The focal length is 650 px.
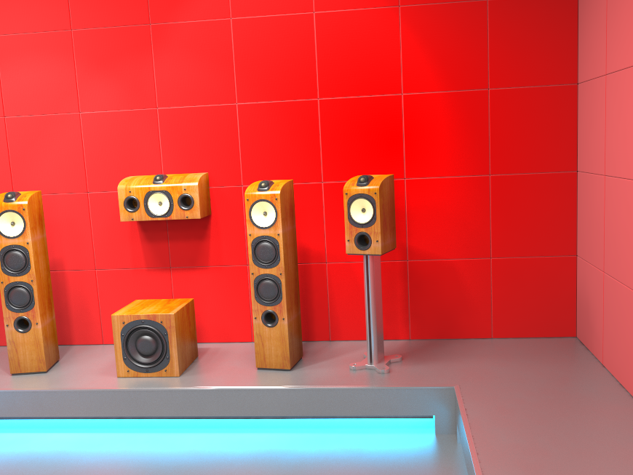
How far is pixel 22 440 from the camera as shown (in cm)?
345

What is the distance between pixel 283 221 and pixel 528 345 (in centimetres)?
162

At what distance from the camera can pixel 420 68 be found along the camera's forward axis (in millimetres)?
3764

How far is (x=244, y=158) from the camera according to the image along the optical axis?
13.0 ft

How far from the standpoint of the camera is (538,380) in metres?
3.24

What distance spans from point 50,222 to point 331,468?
8.02 feet

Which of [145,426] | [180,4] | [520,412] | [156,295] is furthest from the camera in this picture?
[156,295]

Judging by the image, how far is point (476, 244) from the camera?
12.7ft

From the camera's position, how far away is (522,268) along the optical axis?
386 centimetres

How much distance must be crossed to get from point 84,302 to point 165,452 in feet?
4.66

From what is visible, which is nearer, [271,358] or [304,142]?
[271,358]

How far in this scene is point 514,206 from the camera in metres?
3.81

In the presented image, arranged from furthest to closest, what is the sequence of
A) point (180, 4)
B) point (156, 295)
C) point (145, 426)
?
point (156, 295), point (180, 4), point (145, 426)

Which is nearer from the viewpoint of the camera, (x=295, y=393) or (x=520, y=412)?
(x=520, y=412)

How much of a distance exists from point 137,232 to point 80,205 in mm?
404

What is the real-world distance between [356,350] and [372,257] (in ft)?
2.30

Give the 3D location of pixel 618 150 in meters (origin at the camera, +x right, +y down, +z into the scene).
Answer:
(1.43, -0.41, 3.04)

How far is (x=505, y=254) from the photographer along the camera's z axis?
12.7 ft

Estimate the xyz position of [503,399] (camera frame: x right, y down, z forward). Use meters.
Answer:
(0.88, 0.76, 3.02)

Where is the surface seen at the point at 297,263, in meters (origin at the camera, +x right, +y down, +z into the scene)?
(-0.12, 0.16, 4.02)

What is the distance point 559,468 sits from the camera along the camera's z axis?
236 cm

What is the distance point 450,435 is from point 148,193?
217 centimetres

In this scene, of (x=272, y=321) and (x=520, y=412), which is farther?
(x=272, y=321)
